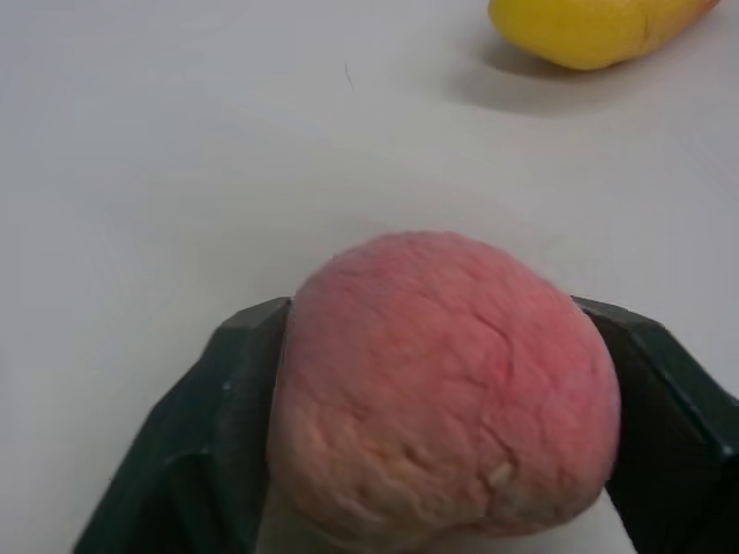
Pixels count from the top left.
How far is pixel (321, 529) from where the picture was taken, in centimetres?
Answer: roughly 6.5 cm
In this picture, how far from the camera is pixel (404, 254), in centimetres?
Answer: roughly 7.6 cm
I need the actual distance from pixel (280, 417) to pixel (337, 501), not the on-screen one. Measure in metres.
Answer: roughly 0.015 m
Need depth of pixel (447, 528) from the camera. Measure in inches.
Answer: roughly 2.5 in
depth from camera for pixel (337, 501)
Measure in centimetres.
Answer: roughly 6.1 cm
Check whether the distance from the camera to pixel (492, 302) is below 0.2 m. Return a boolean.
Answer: true
